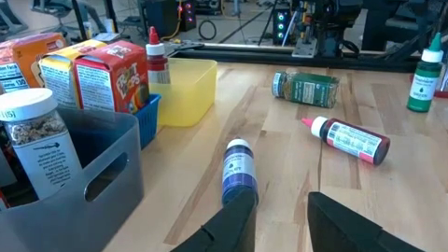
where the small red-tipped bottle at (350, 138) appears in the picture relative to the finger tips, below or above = above
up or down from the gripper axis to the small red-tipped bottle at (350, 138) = down
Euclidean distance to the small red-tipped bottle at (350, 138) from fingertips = 30.4 cm
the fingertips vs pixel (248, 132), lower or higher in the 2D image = lower
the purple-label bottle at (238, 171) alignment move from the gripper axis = 2.7 cm left, 7.0 cm down
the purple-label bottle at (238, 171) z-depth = 31.0 cm
